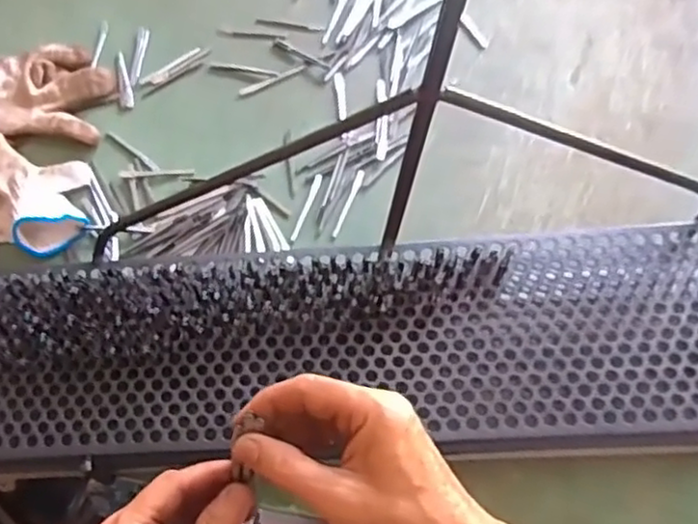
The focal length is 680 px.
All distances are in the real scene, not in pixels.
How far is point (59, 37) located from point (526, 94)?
44.1cm

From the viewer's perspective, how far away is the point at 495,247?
50.0cm

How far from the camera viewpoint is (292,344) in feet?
1.497

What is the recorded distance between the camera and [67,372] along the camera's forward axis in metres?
0.436

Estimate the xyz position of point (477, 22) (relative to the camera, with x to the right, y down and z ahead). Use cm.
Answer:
(11.2, -21.9, 70.0)

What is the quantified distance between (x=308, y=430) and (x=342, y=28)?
44.9 cm

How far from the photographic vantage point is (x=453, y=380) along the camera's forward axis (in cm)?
45.5

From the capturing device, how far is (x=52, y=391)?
429 millimetres

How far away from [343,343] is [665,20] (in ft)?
1.513

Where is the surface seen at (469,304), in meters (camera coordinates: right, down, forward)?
(0.076, 0.031, 0.480)

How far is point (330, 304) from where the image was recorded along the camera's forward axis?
46.4cm

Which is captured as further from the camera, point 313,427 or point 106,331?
point 106,331

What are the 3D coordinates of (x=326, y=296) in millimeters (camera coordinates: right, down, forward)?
(-19, 25, 465)

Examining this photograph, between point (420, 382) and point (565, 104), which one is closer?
point (420, 382)

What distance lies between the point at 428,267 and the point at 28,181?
1.097ft

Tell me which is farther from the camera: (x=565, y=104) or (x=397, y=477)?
(x=565, y=104)

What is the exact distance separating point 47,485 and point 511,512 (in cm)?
47.1

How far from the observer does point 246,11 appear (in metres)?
0.693

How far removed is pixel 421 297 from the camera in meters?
0.479

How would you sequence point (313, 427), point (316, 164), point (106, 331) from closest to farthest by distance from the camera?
point (313, 427)
point (106, 331)
point (316, 164)

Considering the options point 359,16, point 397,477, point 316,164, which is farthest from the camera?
point 359,16

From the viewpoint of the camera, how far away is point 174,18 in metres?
0.681

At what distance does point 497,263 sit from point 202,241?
23.2 cm
